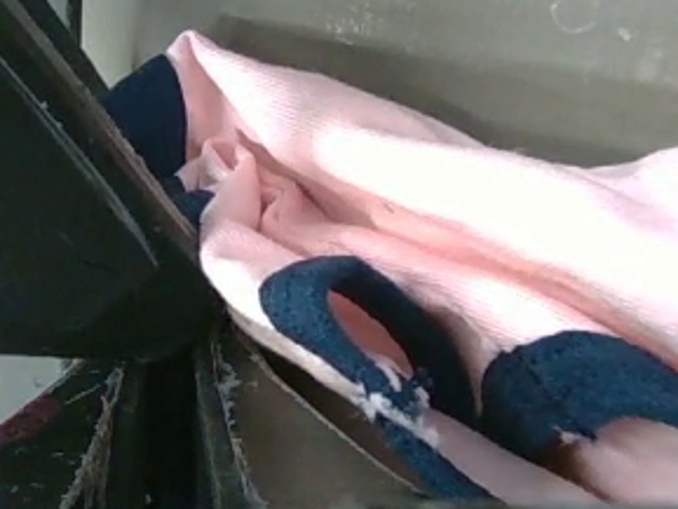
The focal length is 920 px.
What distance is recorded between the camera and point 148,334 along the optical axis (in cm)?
10.9

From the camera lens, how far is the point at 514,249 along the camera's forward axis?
10.3 cm

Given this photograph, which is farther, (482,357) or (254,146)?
(254,146)

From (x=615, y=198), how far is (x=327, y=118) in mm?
39

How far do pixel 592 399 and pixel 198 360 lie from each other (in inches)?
1.90

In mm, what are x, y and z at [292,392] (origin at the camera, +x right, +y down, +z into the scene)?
(-6, 15, 104)

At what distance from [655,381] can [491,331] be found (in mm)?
18

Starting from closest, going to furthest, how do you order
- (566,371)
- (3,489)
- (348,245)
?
1. (3,489)
2. (566,371)
3. (348,245)

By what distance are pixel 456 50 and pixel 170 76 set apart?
0.150 feet

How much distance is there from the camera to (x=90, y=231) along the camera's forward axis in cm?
9.6

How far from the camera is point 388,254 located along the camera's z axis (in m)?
0.113

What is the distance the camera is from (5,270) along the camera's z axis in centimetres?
9.4

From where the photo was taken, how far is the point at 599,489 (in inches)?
3.86

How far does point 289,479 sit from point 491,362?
0.032m

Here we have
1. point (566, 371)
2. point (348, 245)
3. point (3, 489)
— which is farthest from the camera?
point (348, 245)

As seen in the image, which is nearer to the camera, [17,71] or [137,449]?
[17,71]

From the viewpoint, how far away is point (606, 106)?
99 mm

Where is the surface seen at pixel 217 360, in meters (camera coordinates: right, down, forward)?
(-0.015, 0.013, 0.114)

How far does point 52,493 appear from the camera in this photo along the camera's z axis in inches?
2.86

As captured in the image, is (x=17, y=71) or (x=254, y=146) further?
(x=254, y=146)

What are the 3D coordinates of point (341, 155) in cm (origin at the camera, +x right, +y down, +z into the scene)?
(0.0, -1.2, 11.7)

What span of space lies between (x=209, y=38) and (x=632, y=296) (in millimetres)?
79

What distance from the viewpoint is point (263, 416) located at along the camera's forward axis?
3.78 inches
